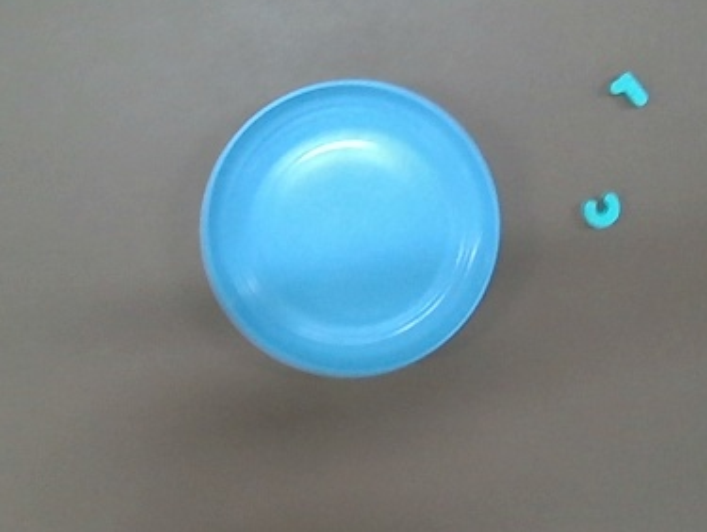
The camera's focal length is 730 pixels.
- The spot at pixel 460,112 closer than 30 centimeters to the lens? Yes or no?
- No.
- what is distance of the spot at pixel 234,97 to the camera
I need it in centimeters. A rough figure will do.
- 49 centimeters.
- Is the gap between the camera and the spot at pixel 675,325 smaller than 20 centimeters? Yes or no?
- No.
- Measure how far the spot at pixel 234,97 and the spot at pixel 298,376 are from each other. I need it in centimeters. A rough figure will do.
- 20 centimeters.
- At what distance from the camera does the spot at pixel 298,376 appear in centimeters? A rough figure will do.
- 53 centimeters.
